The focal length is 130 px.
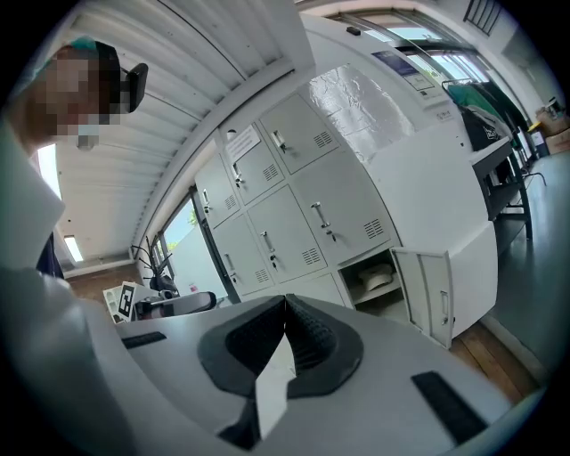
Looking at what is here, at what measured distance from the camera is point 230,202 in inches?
28.70

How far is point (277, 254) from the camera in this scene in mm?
650

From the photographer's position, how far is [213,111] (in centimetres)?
118.1

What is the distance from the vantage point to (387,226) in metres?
0.469

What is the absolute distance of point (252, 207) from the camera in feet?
2.230

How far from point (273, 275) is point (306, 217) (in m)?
0.336

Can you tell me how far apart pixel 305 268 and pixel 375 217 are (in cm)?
37.6

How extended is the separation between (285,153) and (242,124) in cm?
104.4

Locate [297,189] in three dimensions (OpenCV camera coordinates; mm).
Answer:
(46, -179, 591)

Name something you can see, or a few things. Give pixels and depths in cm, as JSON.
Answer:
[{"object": "open locker", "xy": [392, 309], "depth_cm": 58.2}]

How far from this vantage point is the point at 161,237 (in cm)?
247.2

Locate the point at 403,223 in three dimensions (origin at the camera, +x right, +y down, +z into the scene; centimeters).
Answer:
(44.1, -1.9, 41.4)

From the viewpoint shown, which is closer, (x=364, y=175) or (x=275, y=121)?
(x=364, y=175)

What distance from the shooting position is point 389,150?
397 mm

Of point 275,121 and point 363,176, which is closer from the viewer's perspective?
point 363,176

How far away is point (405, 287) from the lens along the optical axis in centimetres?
44.4

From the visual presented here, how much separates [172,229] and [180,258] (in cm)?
66.2

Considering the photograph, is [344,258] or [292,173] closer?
[344,258]
